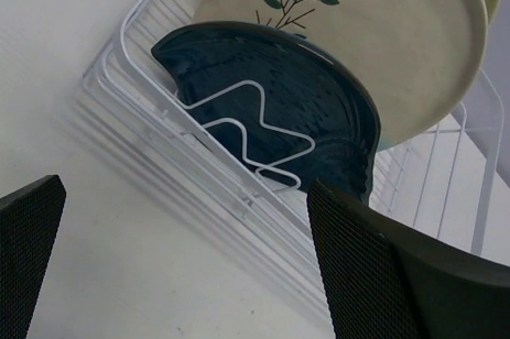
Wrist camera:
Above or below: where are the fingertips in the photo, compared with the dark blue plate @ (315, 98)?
Below.

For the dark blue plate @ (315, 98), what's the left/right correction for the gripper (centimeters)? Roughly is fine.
Right by 8 cm.

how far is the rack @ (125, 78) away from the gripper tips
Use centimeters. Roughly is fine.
21 cm.

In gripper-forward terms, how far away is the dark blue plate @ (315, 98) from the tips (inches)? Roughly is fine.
5 in.

